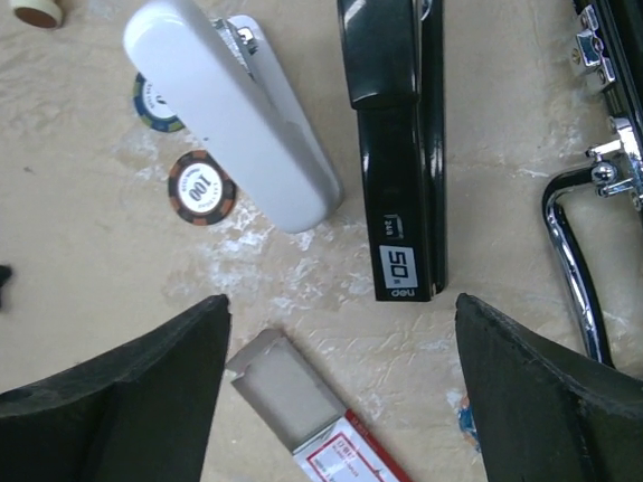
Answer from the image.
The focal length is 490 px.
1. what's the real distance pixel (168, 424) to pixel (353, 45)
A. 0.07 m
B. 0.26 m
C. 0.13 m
C. 0.13 m
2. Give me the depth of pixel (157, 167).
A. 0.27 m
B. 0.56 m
A. 0.27 m
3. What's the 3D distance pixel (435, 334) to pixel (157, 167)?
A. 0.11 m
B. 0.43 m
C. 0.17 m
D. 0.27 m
C. 0.17 m
